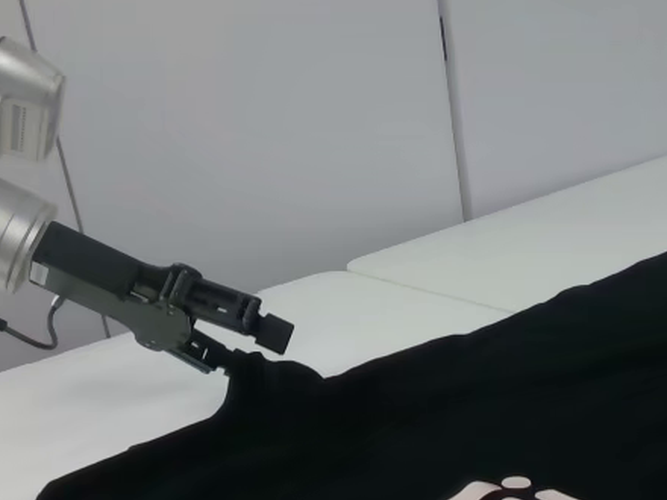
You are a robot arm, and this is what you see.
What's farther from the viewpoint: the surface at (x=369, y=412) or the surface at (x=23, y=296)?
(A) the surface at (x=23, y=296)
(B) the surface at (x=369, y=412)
(A)
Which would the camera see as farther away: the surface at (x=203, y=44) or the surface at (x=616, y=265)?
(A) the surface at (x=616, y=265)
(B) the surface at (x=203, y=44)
(B)
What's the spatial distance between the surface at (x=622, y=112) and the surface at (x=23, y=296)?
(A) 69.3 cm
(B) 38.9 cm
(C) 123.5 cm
(A)
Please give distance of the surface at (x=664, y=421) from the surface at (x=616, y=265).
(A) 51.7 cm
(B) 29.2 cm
(B)
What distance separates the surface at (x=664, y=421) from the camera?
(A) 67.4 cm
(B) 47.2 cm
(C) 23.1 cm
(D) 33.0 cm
(B)
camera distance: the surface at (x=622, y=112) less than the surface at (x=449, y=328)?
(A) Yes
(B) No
(B)
